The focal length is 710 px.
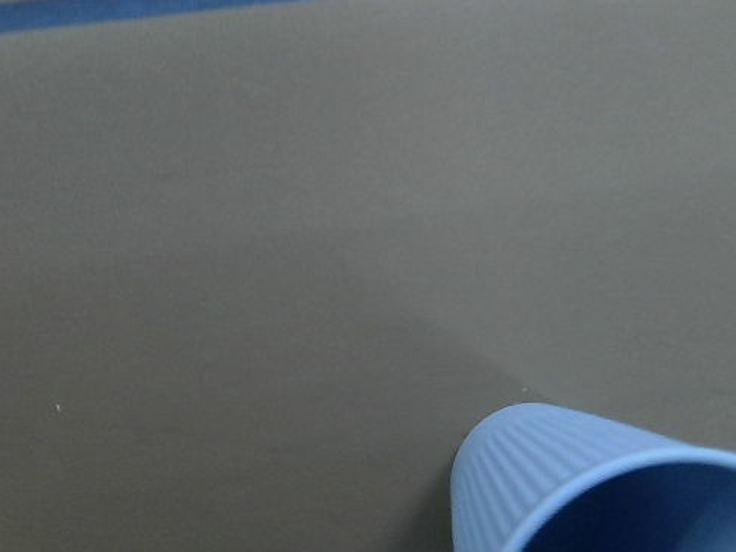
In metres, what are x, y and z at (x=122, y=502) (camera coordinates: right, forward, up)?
(-0.080, 0.235, -0.074)

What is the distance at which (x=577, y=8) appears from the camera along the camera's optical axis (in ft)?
0.784

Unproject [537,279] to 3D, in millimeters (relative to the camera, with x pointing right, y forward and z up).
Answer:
(58, 239, -1)

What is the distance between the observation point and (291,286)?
0.236m

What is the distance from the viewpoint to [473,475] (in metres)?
0.204

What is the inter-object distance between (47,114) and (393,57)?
0.113 meters

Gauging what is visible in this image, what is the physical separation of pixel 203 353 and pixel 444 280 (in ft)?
0.273

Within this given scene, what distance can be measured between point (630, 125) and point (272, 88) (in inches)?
4.81

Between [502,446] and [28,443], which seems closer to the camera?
[502,446]

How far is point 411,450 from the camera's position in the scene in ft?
0.780

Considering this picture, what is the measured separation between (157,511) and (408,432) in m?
0.086

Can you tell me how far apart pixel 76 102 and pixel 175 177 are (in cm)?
3.9

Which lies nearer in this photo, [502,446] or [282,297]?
[502,446]

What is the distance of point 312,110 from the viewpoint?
0.236 meters

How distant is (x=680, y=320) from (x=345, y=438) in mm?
123

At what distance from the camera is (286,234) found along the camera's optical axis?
0.236 m

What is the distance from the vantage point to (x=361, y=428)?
0.778ft

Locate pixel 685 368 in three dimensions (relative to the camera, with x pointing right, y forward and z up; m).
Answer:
(0.111, 0.241, -0.032)

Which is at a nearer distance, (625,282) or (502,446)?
(502,446)

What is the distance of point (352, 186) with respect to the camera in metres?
0.237

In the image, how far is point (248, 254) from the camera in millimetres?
236
